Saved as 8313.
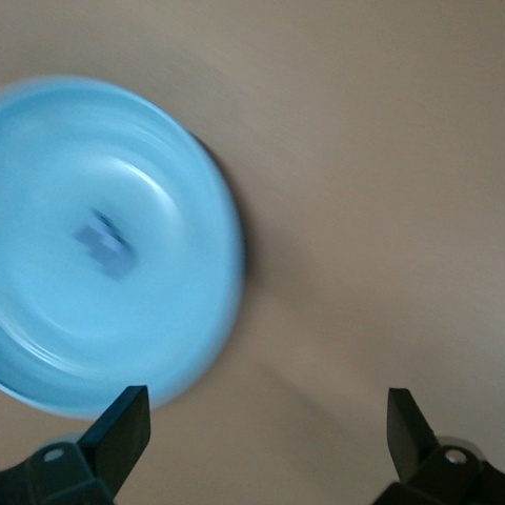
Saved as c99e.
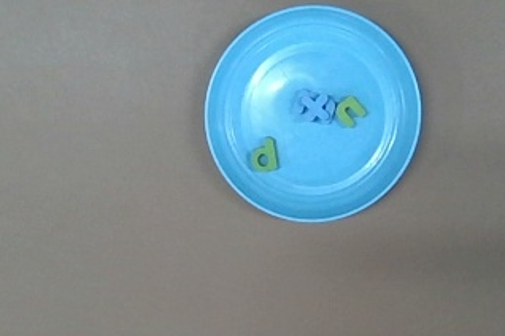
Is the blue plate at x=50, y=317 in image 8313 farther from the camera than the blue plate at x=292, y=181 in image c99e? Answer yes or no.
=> no
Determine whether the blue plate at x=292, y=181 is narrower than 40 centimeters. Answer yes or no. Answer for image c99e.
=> yes
